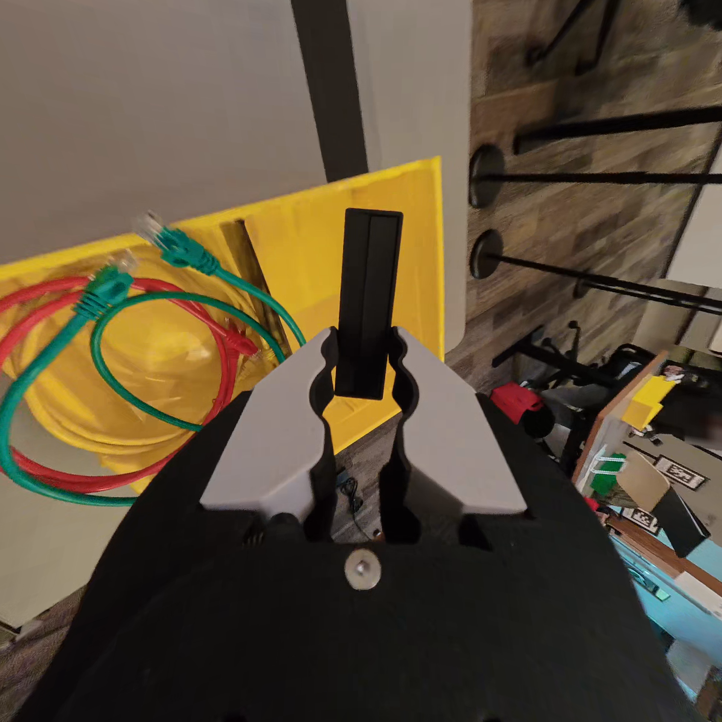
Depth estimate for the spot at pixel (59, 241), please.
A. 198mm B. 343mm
A

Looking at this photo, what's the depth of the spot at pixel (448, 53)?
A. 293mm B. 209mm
A

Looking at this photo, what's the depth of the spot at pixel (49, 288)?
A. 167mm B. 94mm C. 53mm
A

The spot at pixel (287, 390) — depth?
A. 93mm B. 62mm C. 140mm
A

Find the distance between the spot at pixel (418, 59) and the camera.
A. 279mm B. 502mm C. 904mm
A

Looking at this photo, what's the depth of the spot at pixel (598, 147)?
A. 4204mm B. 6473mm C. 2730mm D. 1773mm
D

